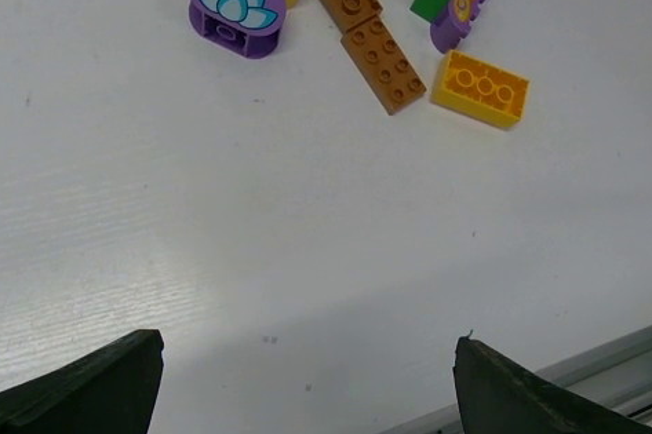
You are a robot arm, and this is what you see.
Question: Does the yellow lego at [472, 87] measure narrower than 0.02 m? Write 1 for yes and 0 for no.
Answer: 0

Question: camera fixed. does the yellow lego at [472, 87] move left or right to get centred horizontally?
Answer: left

